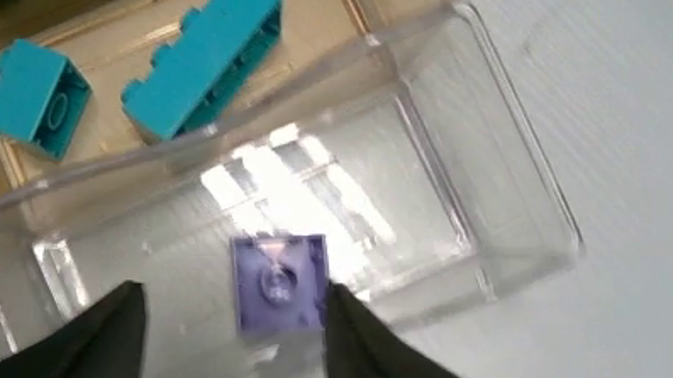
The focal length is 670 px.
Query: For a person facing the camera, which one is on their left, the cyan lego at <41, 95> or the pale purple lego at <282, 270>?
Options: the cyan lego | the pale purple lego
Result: the pale purple lego
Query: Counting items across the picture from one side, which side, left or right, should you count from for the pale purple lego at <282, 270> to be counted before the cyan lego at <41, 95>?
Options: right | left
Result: right
